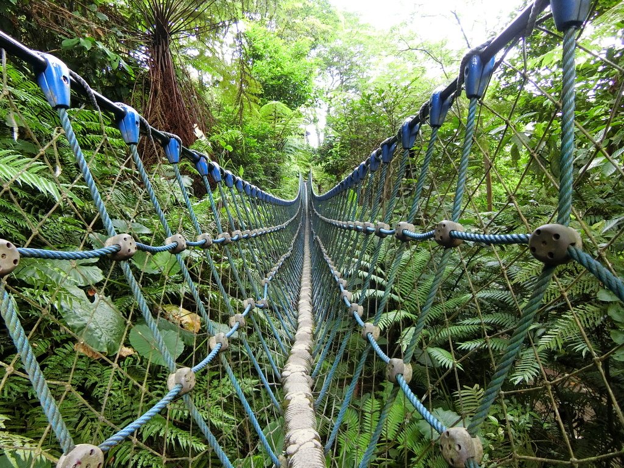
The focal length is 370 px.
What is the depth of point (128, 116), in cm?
116.4
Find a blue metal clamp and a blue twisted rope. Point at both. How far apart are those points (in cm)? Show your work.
Blue metal clamp: at (55, 81), depth ≈ 88.7 cm
Blue twisted rope: at (568, 129), depth ≈ 66.1 cm
Difference across the image ≈ 107.7 cm
Depth difference = 88.7 − 66.1 = 22.6 cm
Straight-line distance = √(difference across the image² + depth difference²) = √(107.7² + 22.6²) = 110.0 cm
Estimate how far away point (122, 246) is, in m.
0.93
